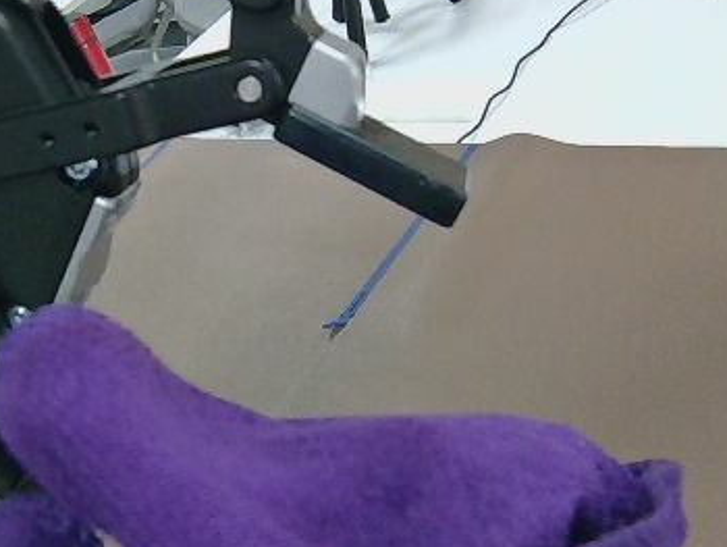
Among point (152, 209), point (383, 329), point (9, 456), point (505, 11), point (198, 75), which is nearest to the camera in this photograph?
point (198, 75)

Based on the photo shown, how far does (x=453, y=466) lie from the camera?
5.20 inches

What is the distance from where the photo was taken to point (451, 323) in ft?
2.302

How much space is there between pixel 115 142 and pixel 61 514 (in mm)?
87

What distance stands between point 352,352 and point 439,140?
1.514 ft

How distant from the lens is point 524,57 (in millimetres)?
1192

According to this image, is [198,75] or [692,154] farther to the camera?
[692,154]

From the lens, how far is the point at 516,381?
0.640m

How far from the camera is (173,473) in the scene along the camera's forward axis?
12.4 cm

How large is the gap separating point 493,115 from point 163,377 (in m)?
1.014

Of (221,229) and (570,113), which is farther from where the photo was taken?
(570,113)

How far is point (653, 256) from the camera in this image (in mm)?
689

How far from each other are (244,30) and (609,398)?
46.3 centimetres

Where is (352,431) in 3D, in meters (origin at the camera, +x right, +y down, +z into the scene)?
(-0.002, 0.022, 0.136)

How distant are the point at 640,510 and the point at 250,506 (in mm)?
56

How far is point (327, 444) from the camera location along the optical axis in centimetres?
13.5

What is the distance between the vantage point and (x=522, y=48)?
1.212 m

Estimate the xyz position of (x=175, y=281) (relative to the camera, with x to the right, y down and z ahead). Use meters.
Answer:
(-0.171, 0.008, 0.864)

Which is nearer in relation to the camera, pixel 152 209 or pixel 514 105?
pixel 152 209

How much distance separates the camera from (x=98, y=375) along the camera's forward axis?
0.414ft

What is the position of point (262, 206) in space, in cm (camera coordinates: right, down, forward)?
(-9.7, -6.4, 91.8)

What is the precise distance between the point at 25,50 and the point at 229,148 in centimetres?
84.9

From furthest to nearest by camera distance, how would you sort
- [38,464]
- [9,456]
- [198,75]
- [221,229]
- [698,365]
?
[221,229]
[698,365]
[9,456]
[198,75]
[38,464]
